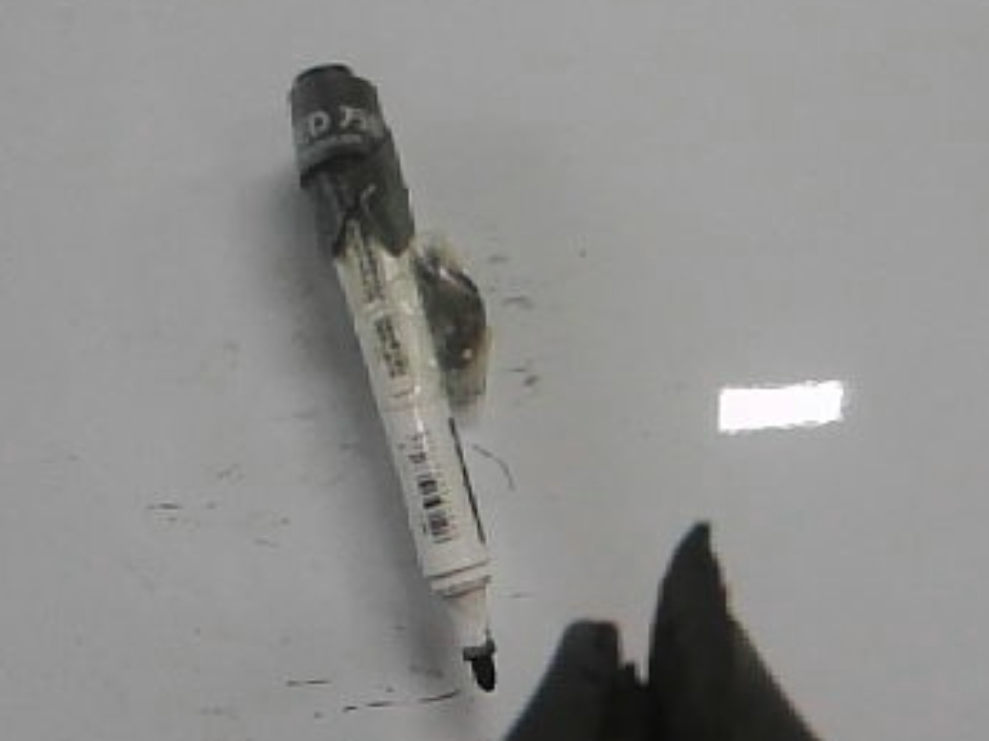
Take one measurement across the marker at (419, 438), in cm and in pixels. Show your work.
Real span ≈ 13.9 cm
Edges: (322, 66), (485, 688)
Apparent span = √((485 − 322)² + (688 − 66)²) = 643 px
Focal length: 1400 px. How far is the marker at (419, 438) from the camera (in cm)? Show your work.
Depth = focal length × real span / apparent span = 1400 × 13.9 / 643 = 30.3 cm
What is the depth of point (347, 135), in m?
0.298
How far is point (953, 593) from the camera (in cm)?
31.9
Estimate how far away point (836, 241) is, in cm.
32.8
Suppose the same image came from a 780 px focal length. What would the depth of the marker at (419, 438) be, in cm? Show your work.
Depth = focal length × real span / apparent span = 780 × 13.9 / 643 = 16.9 cm
